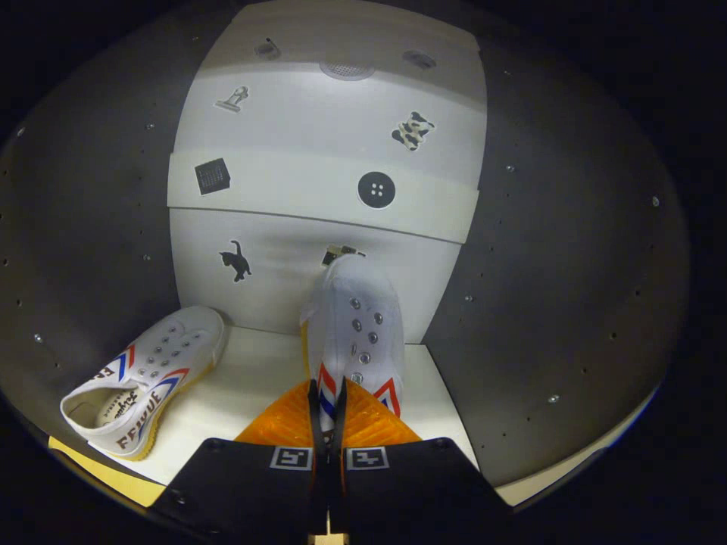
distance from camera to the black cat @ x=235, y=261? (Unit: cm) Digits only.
24.6
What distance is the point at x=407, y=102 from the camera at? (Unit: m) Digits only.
0.199
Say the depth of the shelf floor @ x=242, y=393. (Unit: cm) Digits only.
18.7
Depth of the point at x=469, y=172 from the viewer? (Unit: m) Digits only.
0.238
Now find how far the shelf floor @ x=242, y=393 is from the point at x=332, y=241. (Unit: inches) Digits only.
7.8
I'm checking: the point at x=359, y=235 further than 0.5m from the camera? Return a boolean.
false
